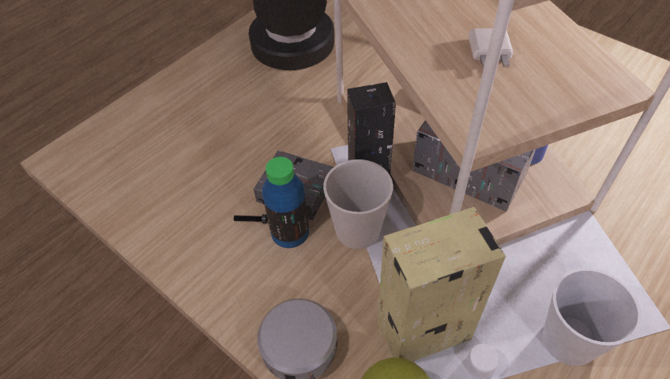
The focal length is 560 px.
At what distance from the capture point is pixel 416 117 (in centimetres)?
80.5

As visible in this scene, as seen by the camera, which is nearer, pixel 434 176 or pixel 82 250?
pixel 434 176

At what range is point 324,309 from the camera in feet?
1.990

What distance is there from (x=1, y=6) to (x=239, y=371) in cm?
178.3

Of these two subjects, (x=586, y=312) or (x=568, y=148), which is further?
(x=568, y=148)

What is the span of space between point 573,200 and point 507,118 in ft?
0.723

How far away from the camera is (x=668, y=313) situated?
2.062ft

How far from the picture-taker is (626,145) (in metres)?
0.622

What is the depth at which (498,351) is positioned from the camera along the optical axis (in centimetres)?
60.6

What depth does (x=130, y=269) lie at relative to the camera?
140.2 cm

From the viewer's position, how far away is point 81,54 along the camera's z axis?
1942 millimetres

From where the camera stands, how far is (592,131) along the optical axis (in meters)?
0.804

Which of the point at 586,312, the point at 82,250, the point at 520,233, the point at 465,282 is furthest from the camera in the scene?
the point at 82,250

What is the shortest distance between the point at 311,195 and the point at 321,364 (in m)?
0.221

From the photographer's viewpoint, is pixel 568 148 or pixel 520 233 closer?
pixel 520 233

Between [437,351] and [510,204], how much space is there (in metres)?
0.211

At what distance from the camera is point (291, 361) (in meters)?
0.571

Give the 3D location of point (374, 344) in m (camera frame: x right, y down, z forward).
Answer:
(0.044, 0.172, 0.616)

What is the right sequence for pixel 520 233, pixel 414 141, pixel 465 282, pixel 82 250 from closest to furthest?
pixel 465 282 → pixel 520 233 → pixel 414 141 → pixel 82 250

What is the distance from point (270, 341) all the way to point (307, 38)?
1.685ft

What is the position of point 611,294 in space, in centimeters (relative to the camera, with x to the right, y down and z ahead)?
(28.5, 10.8, 57.1)

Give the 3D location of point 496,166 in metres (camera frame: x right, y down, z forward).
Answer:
(0.189, -0.027, 0.651)

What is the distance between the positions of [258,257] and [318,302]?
9.8 centimetres
